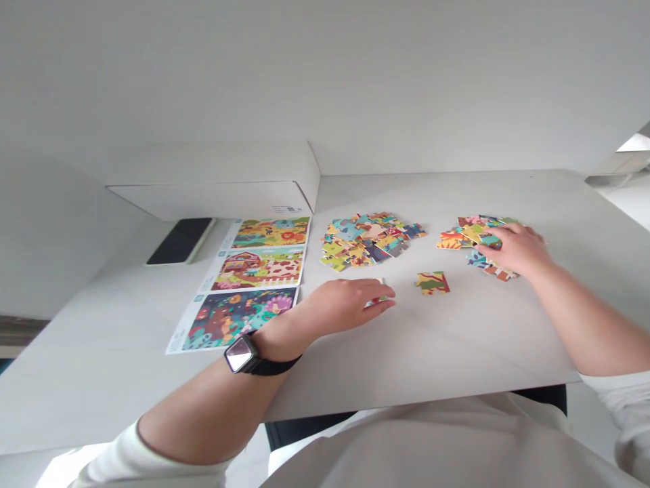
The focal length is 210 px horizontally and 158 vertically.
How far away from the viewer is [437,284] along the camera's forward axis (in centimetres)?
36.1

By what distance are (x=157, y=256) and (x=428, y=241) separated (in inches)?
23.16

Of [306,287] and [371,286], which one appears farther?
[306,287]

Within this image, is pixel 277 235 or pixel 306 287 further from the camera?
pixel 277 235

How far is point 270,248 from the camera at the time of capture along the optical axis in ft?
1.752

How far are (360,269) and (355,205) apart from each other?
25.1 cm

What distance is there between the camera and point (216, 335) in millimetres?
422

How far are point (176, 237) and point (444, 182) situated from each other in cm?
71.3

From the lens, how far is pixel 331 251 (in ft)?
1.503

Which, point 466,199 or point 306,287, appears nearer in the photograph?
point 306,287

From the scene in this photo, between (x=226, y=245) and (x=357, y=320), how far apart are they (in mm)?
396

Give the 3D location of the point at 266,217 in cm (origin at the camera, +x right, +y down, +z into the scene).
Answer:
(-13.0, -8.4, 60.8)

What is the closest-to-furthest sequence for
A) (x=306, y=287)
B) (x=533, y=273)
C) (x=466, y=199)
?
1. (x=533, y=273)
2. (x=306, y=287)
3. (x=466, y=199)

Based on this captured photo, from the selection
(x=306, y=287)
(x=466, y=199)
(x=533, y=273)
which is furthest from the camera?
(x=466, y=199)

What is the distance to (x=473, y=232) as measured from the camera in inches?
15.82

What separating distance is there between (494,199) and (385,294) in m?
0.493

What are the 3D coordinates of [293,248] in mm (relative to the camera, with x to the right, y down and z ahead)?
(-62, 15, 517)

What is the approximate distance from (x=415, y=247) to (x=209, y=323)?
16.16 inches

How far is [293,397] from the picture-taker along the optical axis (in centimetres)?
31.4

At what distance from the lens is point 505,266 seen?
1.011 feet

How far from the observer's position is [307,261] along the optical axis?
1.579ft

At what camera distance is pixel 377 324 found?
0.333 m

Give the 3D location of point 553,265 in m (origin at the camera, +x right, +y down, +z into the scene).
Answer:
(0.367, 0.045, 0.250)
